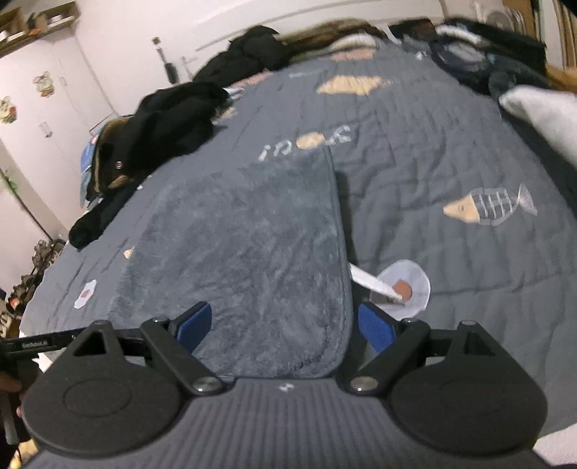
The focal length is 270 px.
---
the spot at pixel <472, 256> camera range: 0.234 metres.
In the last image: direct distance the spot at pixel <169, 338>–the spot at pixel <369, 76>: 0.958 metres.
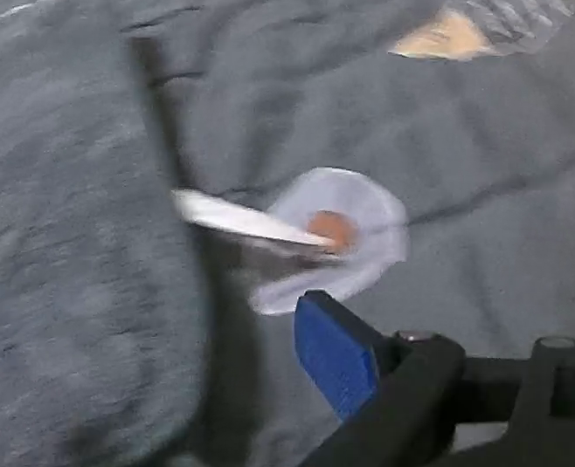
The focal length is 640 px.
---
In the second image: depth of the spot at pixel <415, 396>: 0.081 metres.
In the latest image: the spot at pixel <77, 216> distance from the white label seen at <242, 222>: 0.061 metres.
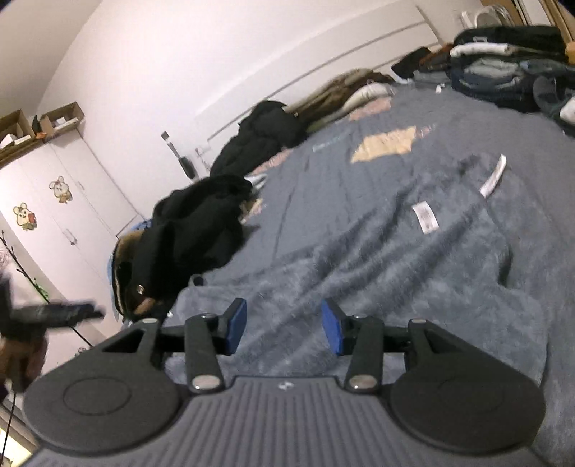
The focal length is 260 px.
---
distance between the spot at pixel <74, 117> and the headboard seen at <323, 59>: 2.303 metres.
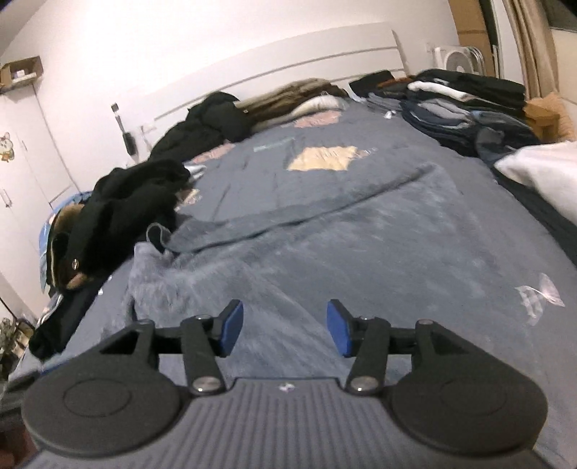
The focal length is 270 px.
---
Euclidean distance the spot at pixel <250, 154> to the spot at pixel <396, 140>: 0.558 metres.
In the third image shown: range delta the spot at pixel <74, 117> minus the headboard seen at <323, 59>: 0.420 metres.
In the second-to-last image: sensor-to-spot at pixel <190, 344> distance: 0.074 metres.
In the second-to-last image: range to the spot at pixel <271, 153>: 1.343 metres.
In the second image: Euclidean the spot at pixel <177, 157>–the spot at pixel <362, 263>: 0.115 metres.
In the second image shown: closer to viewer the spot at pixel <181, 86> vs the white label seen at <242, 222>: The white label seen at <242, 222>.
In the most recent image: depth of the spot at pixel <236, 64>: 1.406 metres.
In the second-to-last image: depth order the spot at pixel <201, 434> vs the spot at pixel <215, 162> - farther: The spot at pixel <215, 162>.
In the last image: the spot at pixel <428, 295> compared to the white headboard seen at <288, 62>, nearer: The spot at pixel <428, 295>.
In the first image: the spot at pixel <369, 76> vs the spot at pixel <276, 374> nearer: The spot at pixel <276, 374>.
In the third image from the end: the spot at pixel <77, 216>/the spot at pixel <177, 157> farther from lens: The spot at pixel <177, 157>.
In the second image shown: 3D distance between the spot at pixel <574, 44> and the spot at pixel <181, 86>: 0.217 metres.
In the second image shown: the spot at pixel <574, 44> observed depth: 0.295 metres.
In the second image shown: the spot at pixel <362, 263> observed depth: 0.241 metres.
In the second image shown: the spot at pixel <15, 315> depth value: 0.206 metres.
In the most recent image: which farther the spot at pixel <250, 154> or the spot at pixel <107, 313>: The spot at pixel <250, 154>.
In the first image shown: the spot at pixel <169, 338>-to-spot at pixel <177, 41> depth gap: 1.387 metres.
